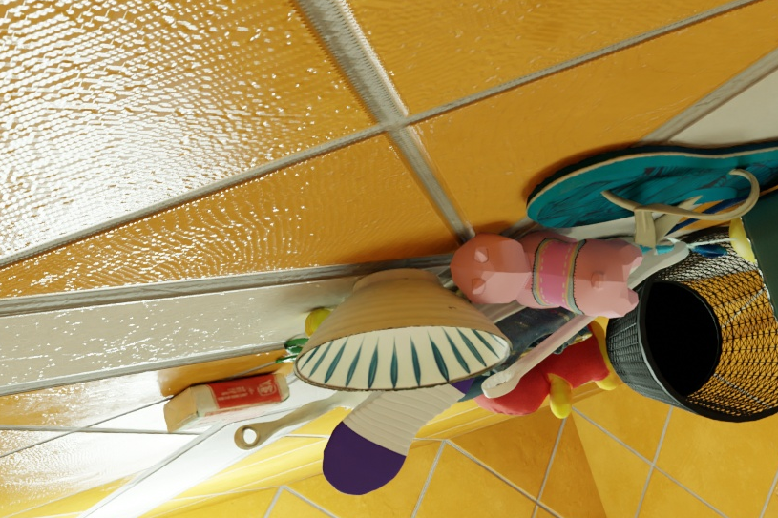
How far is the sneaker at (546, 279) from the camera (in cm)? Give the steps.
Edges: (452, 275), (636, 294)
Real size across the line of sight ≈ 17.9 cm
Size in the image = √((636 - 452)² + (294 - 275)²) = 185 px
Focal length ≈ 880 px
Distance from the camera = focal length × real size / size in the image = 880 × 17.9 / 185 = 85.1 cm
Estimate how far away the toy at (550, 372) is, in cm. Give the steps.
Edges: (482, 408), (603, 327)
Real size across the line of sight ≈ 20.9 cm
Size in the image = √((603 - 482)² + (408 - 327)²) = 146 px
Distance from the camera = focal length × real size / size in the image = 880 × 20.9 / 146 = 126.0 cm
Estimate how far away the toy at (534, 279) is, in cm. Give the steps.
Edges: (450, 261), (628, 279)
Real size across the line of sight ≈ 14.7 cm
Size in the image = √((628 - 450)² + (279 - 261)²) = 179 px
Distance from the camera = focal length × real size / size in the image = 880 × 14.7 / 179 = 72.3 cm
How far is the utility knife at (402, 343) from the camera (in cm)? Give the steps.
Edges: (298, 354), (508, 352)
Real size across the line of sight ≈ 19.5 cm
Size in the image = √((508 - 298)² + (354 - 352)²) = 210 px
Distance from the camera = focal length × real size / size in the image = 880 × 19.5 / 210 = 81.7 cm
